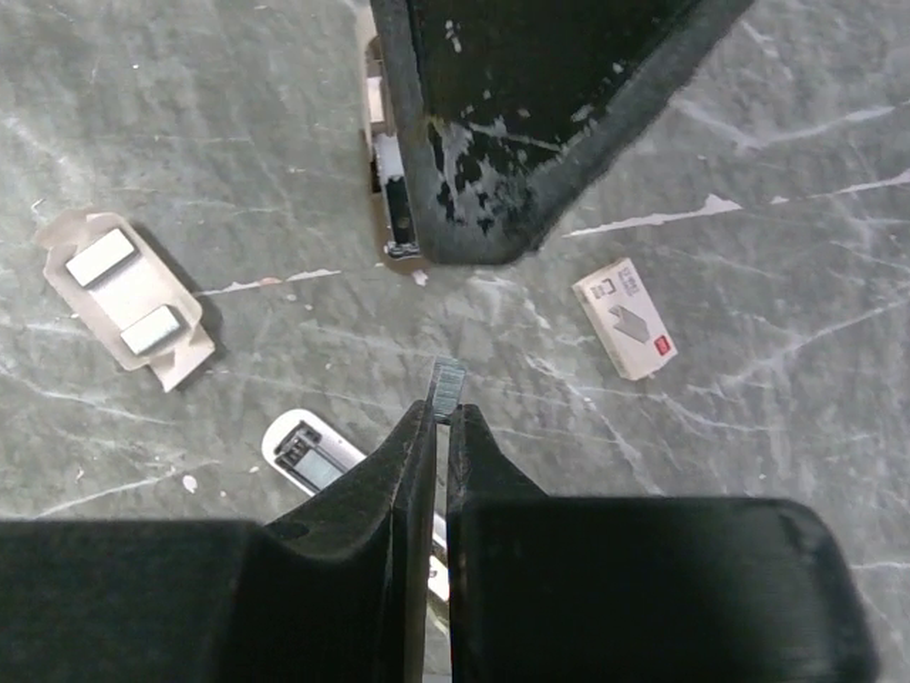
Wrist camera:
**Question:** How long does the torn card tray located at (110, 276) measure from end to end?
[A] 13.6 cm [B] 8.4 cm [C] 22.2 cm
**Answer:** [B]

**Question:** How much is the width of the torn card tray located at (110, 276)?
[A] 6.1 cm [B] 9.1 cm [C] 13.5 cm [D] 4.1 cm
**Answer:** [D]

